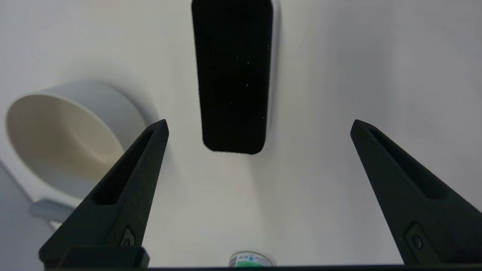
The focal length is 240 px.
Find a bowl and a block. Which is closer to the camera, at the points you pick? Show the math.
Bowl: at (64, 139), depth ≈ 26.1 cm
Block: at (233, 75), depth ≈ 21.3 cm
Compare the depths: 21.3 < 26.1
Answer: block
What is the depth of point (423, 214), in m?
0.072
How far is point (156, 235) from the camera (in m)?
0.377
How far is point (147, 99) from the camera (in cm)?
26.0
